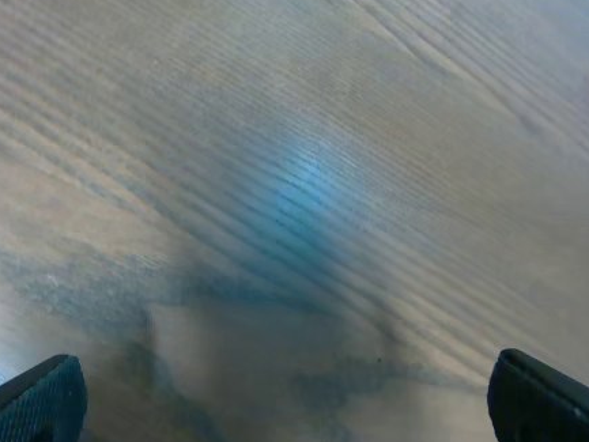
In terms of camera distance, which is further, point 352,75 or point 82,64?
point 352,75

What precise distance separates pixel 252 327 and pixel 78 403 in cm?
9.1

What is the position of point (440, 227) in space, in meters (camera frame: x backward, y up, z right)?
(-0.238, -0.004, 0.077)

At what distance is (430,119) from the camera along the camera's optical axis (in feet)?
0.877

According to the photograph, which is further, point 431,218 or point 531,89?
point 531,89

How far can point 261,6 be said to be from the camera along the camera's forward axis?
0.247m

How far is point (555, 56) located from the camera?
0.354 meters

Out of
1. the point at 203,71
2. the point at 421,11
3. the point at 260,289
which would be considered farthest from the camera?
the point at 421,11

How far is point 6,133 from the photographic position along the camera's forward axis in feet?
0.551

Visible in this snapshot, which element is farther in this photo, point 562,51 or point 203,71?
point 562,51

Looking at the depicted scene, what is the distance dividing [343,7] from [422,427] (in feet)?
0.782

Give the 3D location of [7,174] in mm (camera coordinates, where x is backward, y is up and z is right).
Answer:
(-163, 18, -109)

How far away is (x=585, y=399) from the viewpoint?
0.234 ft

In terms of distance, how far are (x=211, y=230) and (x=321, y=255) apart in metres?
0.052

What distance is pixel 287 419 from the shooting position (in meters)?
0.171

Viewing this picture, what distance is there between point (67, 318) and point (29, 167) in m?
0.061

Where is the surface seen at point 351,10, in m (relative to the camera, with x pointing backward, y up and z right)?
(-0.277, 0.133, 0.036)

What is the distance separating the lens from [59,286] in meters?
0.156

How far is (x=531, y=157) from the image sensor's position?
0.292 meters

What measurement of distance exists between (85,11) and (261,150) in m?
0.105

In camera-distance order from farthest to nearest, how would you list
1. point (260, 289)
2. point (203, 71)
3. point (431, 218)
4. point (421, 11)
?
point (421, 11) > point (431, 218) > point (203, 71) > point (260, 289)

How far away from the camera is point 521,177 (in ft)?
0.921

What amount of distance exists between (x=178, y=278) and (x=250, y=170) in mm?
61
